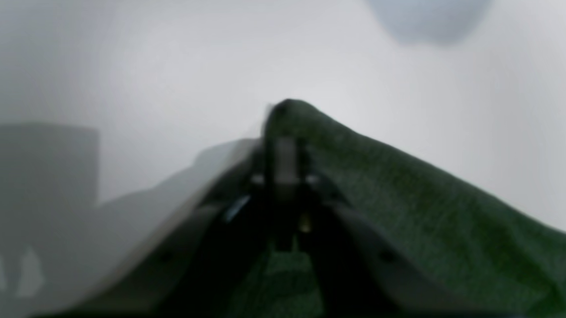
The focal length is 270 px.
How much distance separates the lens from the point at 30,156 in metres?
0.097

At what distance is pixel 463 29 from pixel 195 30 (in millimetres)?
132

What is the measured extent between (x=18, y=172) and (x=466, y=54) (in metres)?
0.207

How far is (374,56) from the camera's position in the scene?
0.425ft

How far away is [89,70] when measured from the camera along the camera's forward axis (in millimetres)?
101

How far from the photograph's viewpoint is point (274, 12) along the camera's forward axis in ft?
0.386

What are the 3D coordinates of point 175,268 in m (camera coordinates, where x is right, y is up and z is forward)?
(-0.023, -0.024, 0.057)

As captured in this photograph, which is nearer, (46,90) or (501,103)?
(46,90)

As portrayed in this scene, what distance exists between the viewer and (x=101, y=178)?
102 mm

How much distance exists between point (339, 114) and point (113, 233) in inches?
4.27

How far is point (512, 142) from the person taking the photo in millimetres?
149

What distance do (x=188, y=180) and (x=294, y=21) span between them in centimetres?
8.3

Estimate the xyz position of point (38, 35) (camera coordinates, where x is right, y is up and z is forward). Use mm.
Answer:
(-89, 45, 97)

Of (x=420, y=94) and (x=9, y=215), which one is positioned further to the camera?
(x=420, y=94)

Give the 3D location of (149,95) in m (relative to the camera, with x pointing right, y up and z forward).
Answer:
(-0.053, 0.025, 0.106)

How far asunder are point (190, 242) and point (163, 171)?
0.169ft

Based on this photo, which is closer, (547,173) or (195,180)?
(195,180)

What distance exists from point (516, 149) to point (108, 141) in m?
0.203

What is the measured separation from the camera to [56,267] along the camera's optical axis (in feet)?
0.327

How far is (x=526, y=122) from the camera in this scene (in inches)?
5.96

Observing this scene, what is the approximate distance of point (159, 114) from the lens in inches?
4.20
